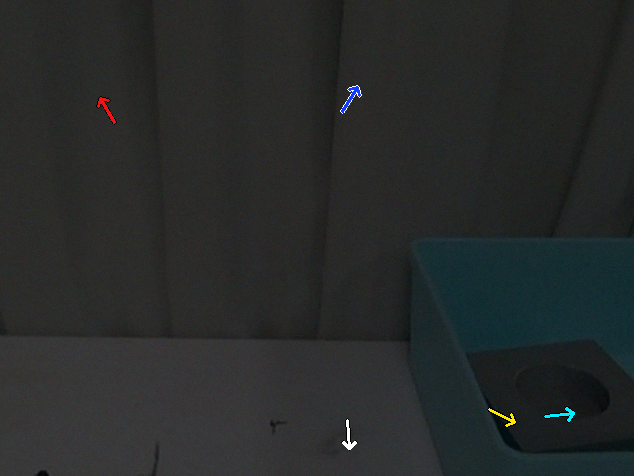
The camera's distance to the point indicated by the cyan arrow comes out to 415mm.
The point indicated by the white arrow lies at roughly 482mm from the camera.
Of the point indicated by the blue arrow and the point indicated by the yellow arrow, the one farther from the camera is the point indicated by the blue arrow.
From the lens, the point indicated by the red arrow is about 491mm away.
